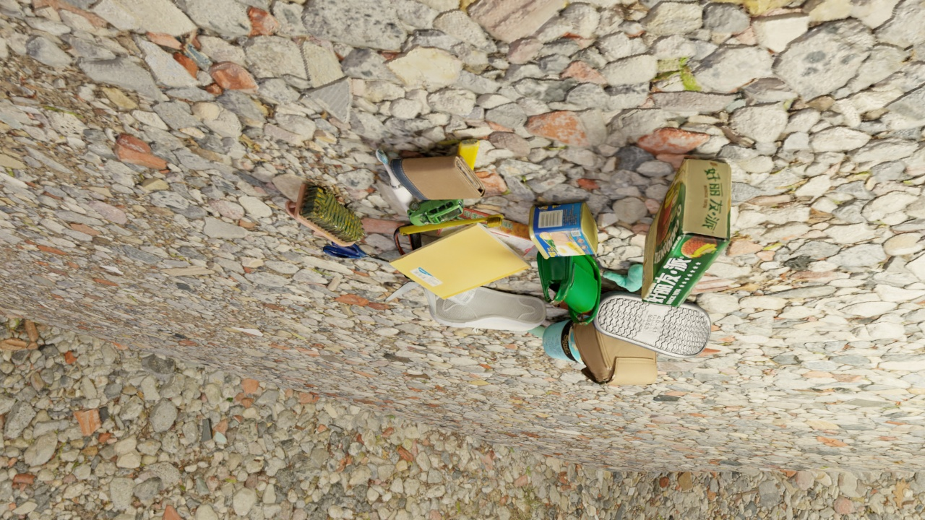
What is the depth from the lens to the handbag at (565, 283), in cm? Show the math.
Opposite edges: (576, 255), (576, 323)
True size parallel to the image plane ≈ 11.4 cm
Apparent size = 323 - 255 = 68 px
Focal length ≈ 660 px
Depth = focal length * true size / apparent size = 660 * 11.4 / 68 = 110.6 cm
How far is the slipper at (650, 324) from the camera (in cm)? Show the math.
Opposite edges: (595, 315), (710, 335)
True size parallel to the image plane ≈ 22.2 cm
Apparent size = sqrt((710 - 595)^2 + (335 - 315)^2) = 117 px
Depth = focal length * true size / apparent size = 660 * 22.2 / 117 = 125.2 cm
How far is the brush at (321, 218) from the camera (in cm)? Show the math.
Opposite edges: (299, 191), (363, 238)
True size parallel to the image plane ≈ 13.5 cm
Apparent size = sqrt((363 - 299)^2 + (238 - 191)^2) = 79 px
Depth = focal length * true size / apparent size = 660 * 13.5 / 79 = 112.8 cm
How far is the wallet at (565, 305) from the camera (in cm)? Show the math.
Opposite edges: (552, 298), (625, 290)
True size parallel to the image plane ≈ 14.4 cm
Apparent size = sqrt((625 - 552)^2 + (298 - 290)^2) = 73 px
Depth = focal length * true size / apparent size = 660 * 14.4 / 73 = 130.2 cm
